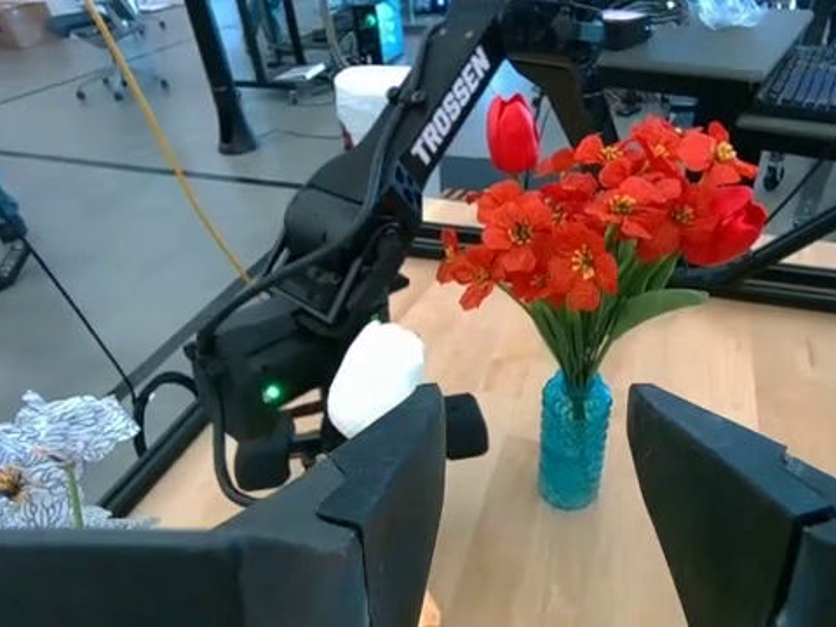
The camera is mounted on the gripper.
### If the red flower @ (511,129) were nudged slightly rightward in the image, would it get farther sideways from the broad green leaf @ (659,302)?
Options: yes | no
no

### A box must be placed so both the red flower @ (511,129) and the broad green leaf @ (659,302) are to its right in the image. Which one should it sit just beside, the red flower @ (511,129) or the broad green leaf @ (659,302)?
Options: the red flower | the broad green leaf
the red flower

